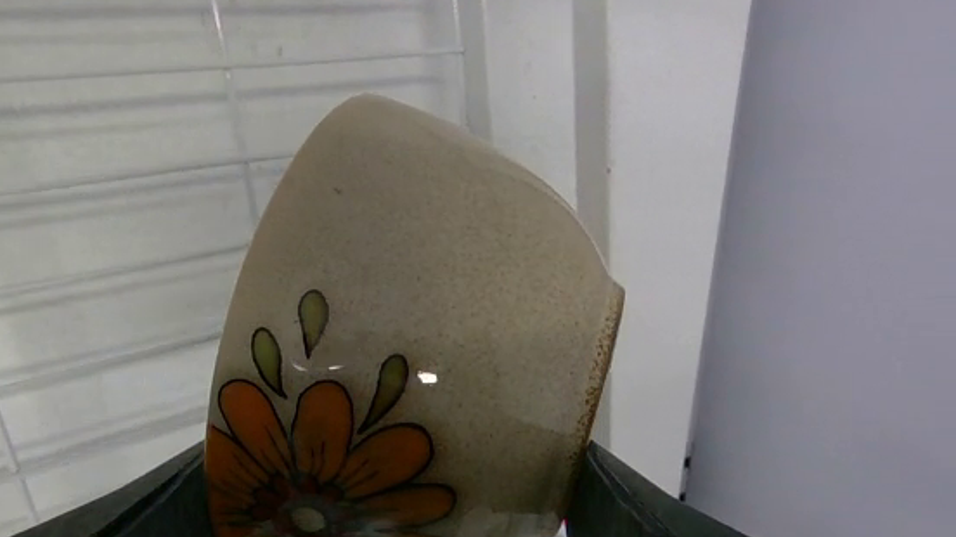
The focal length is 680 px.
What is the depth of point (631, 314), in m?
0.402
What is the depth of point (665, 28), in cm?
35.6
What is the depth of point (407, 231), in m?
0.119
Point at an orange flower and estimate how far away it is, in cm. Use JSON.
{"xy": [307, 506], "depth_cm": 12.2}
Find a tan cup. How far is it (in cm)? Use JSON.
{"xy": [414, 355], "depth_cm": 11.6}
